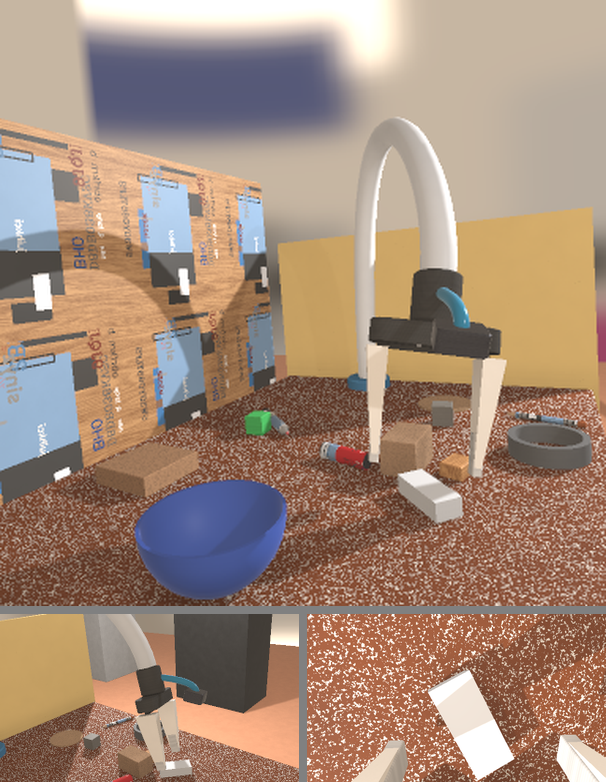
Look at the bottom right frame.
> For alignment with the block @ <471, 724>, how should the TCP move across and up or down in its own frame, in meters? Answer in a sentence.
In the wrist camera view, aligning the jaws with the block @ <471, 724> takes a move of 0.006 m to the left and 0.011 m up.
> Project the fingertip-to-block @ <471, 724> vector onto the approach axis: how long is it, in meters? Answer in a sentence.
Counting only the direction the gripper points, the block @ <471, 724> is ahead of the jaw tips by 0.015 m.
